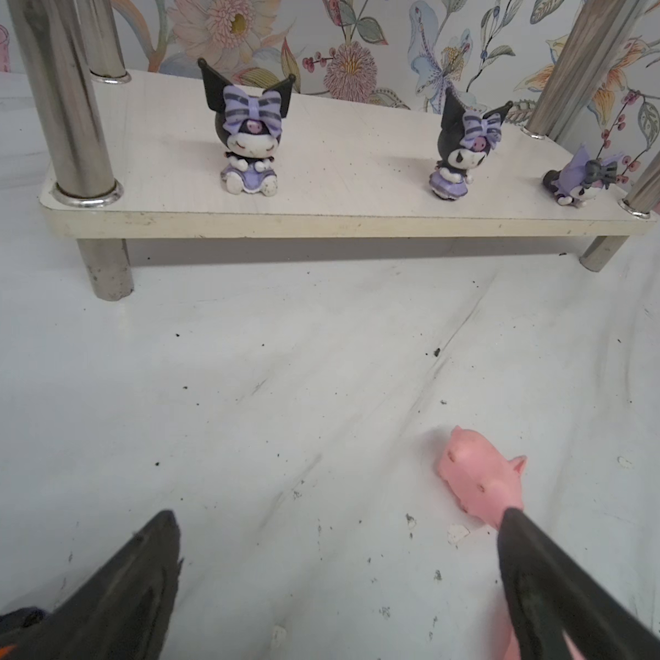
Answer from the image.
move needed by the fingertips to reach the purple-white figurine @ (567, 182), gripper frame
Reply in plain English.
Answer:
Using the gripper's own axes, the move from the fingertips to the purple-white figurine @ (567, 182) is 7.9 inches to the right, 1.7 inches up and 10.7 inches forward.
Determine how far the end effector tips are from the small pink plastic pig @ (483, 477). Reply in plain English.
Answer:
Straight-line range from the fingertips to the small pink plastic pig @ (483, 477): 4.5 inches.
whats the distance gripper tips -> the purple figurine @ (472, 133)
Reply in plain English.
Answer:
The gap between the jaw tips and the purple figurine @ (472, 133) is about 9.4 inches.
